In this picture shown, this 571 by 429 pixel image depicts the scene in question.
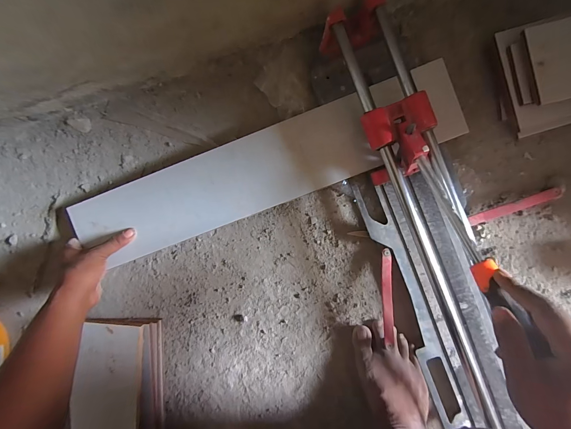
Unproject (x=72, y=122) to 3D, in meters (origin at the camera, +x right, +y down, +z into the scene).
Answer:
(-0.350, -0.150, 0.463)

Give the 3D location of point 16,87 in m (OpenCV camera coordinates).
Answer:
(-0.354, -0.167, 0.372)

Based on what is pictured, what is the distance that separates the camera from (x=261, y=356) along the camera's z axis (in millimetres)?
462

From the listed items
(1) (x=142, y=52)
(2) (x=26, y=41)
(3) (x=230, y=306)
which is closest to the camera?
(2) (x=26, y=41)

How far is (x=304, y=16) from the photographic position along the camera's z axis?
39.9cm

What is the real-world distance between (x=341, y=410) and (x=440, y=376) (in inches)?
6.50

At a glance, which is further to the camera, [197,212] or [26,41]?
[197,212]

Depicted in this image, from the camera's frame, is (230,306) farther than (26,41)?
Yes

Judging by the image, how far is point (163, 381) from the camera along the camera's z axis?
469mm

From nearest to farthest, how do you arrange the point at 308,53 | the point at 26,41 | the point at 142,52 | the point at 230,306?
the point at 26,41
the point at 142,52
the point at 308,53
the point at 230,306

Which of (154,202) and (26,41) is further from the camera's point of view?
(154,202)

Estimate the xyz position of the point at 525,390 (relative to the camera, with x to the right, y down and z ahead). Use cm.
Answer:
(19.5, 14.3, 23.0)

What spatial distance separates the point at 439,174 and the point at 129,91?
1.599ft

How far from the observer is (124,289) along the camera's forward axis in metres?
0.48

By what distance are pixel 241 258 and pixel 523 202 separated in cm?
42.7

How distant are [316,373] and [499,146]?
1.495ft

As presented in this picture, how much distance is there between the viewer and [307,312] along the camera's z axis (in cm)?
45.5

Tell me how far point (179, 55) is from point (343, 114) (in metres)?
0.25

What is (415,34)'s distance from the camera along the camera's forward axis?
1.420ft

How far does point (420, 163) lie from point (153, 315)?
1.523ft

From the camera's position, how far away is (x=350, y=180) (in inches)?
16.83

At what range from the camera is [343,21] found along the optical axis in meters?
0.36

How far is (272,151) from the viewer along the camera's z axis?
16.67 inches
